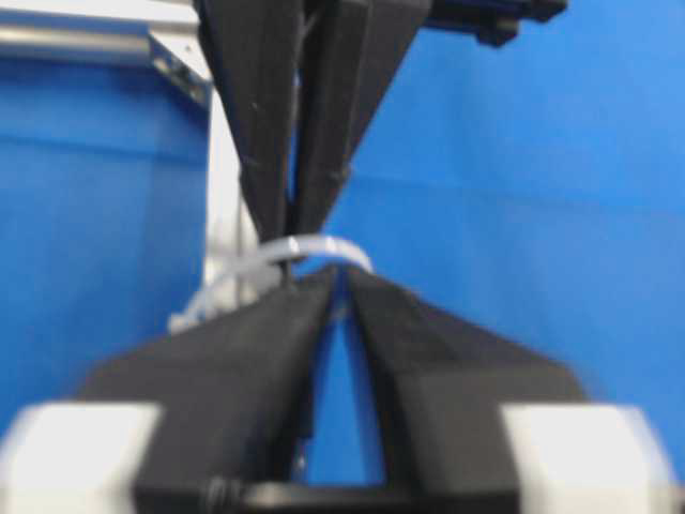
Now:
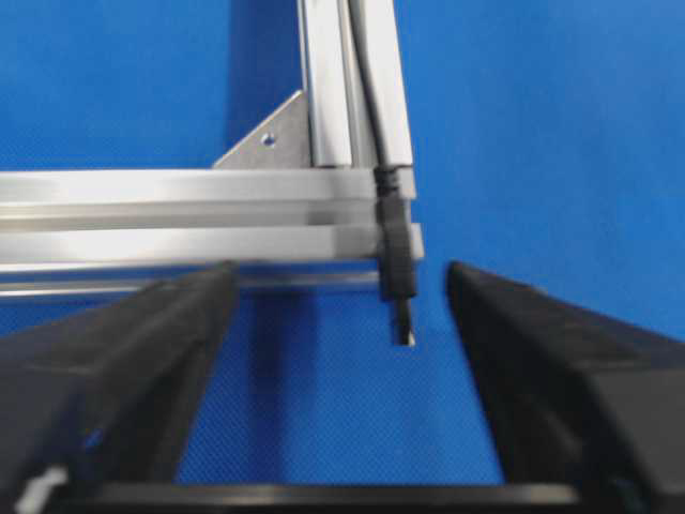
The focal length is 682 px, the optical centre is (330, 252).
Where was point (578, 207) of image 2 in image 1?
out of view
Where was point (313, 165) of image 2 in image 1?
out of view
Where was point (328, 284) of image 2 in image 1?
out of view
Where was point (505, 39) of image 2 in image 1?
out of view
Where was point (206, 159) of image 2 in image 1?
out of view
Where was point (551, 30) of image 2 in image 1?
out of view
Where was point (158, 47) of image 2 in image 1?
out of view
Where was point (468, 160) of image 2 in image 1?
out of view
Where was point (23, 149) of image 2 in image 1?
out of view
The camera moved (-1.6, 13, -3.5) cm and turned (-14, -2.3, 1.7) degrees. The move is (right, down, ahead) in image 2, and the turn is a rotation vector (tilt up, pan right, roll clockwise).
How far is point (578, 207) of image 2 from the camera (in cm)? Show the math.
Same point in image 1: out of view, so can't triangulate
Depth by eye ≈ 24.1 cm
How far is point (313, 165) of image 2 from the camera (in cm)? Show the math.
Same point in image 1: out of view, so can't triangulate
Depth by eye ≈ 21.0 cm
